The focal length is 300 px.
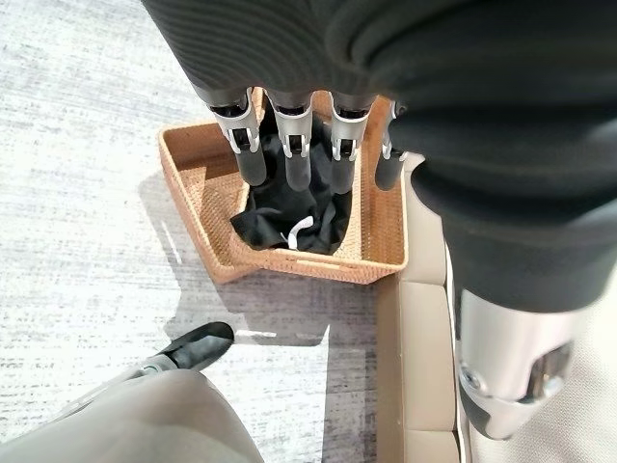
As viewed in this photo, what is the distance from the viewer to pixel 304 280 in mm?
674

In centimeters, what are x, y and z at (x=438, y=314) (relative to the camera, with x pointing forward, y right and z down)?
(49.8, 20.4, 10.8)

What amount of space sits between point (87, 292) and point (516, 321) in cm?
62.5

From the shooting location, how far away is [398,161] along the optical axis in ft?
0.48

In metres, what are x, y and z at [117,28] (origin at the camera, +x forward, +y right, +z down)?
(0.672, -0.440, -0.493)

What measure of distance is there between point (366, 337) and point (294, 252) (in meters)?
0.36

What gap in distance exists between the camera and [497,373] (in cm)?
7.5

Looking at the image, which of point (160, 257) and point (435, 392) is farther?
point (160, 257)

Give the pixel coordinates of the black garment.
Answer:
[290, 212]

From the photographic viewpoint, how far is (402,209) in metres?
0.52

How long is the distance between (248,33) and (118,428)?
208mm

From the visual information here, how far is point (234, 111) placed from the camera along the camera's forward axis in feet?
0.40

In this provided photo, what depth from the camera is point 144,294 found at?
54.7 cm

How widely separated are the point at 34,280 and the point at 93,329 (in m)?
0.12

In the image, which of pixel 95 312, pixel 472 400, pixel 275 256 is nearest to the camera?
pixel 472 400

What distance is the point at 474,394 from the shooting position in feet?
0.28

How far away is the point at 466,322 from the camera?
7.7 cm

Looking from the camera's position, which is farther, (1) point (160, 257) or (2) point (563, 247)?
(1) point (160, 257)

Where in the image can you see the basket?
(376, 260)
